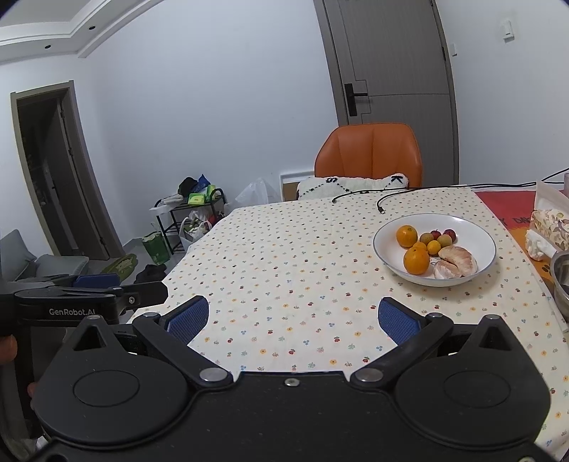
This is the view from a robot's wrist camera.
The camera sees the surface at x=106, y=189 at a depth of 2.30 m.
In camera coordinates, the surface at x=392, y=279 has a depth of 0.38 m.
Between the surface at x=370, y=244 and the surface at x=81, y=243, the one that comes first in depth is the surface at x=370, y=244.
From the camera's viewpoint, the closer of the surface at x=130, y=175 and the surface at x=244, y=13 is the surface at x=244, y=13.
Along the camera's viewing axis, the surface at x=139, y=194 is 2.35 m out.
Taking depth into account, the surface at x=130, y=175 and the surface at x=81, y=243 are 1.26 m apart.
